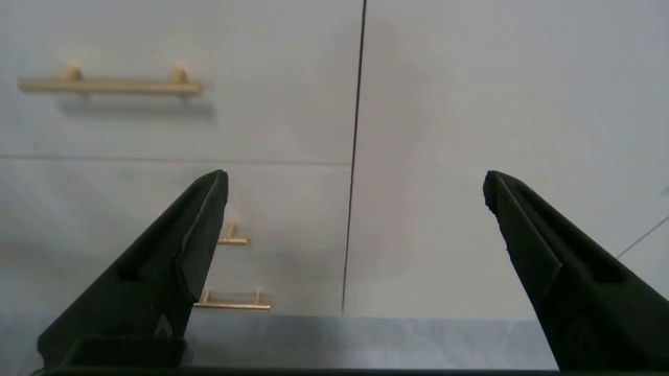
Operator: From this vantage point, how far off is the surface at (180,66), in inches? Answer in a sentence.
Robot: Measured from the camera, the surface at (180,66) is 11.9 inches away.
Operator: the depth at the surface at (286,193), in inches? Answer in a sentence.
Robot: The distance from the camera to the surface at (286,193) is 17.0 inches.
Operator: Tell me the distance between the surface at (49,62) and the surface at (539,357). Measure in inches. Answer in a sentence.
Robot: Measured point to point, the surface at (49,62) and the surface at (539,357) are 38.7 inches apart.
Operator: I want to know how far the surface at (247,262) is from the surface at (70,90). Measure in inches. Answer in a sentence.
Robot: A string stretched from the surface at (247,262) to the surface at (70,90) would measure 13.8 inches.
